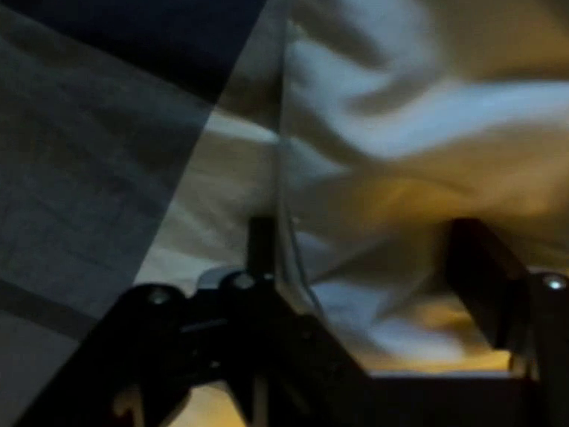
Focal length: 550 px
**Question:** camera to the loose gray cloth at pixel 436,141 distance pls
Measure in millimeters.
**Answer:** Depth: 141 mm.

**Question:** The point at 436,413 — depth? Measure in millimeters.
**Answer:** Estimated at 89 mm.

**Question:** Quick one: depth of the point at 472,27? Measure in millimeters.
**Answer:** I'd estimate 137 mm.

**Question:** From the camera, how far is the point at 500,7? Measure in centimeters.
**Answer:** Approximately 13.6 cm.

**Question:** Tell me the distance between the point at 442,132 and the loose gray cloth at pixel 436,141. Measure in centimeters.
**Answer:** Somewhere around 0.3 cm.

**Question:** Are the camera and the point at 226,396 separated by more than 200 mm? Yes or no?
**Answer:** no

